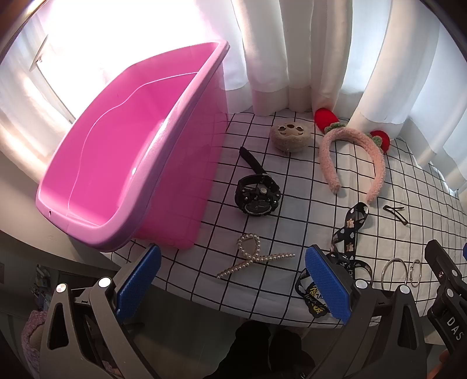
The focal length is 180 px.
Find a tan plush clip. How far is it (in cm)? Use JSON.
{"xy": [289, 138], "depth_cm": 29.5}
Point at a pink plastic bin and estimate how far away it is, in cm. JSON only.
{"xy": [123, 163], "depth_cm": 33.3}
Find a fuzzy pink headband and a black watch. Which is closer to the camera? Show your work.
Fuzzy pink headband: at (350, 157), depth ≈ 30.1 cm
Black watch: at (257, 196), depth ≈ 24.2 cm
Depths: 24.2 < 30.1
Closer to the camera: black watch
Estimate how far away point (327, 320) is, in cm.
19.5
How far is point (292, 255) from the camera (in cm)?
23.4
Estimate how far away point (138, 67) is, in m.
0.282
